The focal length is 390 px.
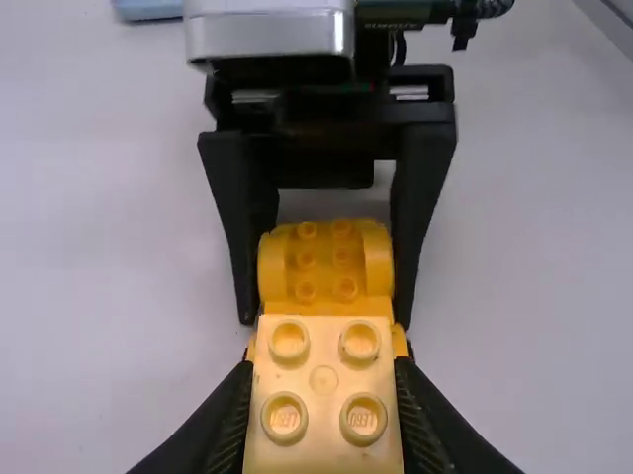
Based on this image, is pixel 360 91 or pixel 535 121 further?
pixel 535 121

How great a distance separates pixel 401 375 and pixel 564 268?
0.459 ft

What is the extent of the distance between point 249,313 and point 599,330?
0.147m

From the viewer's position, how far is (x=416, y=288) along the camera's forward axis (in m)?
0.180

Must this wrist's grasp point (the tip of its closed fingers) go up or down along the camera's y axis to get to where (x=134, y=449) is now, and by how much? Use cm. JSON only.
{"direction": "down", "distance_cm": 4.4}

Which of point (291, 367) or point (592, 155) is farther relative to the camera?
point (592, 155)

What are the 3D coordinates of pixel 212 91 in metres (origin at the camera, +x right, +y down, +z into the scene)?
(-0.044, -0.059, 0.151)

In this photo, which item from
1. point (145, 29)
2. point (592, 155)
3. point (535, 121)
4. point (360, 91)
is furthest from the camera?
point (145, 29)

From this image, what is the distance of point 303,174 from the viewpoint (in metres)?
0.188

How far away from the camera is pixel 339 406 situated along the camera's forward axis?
3.25 inches

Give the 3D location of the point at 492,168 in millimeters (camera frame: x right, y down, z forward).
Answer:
(99, -43, 229)

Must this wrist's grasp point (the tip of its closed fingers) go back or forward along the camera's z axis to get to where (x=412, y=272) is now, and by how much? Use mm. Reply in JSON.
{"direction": "forward", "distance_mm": 53}

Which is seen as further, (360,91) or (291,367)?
(360,91)

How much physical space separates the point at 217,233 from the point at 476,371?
142 mm

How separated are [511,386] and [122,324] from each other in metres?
0.169

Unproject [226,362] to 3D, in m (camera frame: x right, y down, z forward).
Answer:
(-0.041, 0.051, 0.162)

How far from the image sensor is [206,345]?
6.60 inches

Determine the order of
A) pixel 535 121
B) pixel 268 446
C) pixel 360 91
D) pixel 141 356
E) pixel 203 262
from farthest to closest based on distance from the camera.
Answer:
pixel 535 121 > pixel 203 262 > pixel 141 356 > pixel 360 91 > pixel 268 446

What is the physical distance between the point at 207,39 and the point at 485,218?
0.165 meters

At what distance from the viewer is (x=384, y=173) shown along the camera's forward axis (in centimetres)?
23.0

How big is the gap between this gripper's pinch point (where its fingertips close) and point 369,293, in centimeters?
6.1

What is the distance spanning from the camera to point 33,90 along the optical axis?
321 mm

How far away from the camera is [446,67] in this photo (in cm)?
14.7

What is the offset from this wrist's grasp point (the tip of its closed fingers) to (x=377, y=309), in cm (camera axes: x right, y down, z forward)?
(2.0, -0.8, 5.3)

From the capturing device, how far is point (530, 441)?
13.7 cm

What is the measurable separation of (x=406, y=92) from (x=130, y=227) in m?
0.163

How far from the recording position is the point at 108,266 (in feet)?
0.650
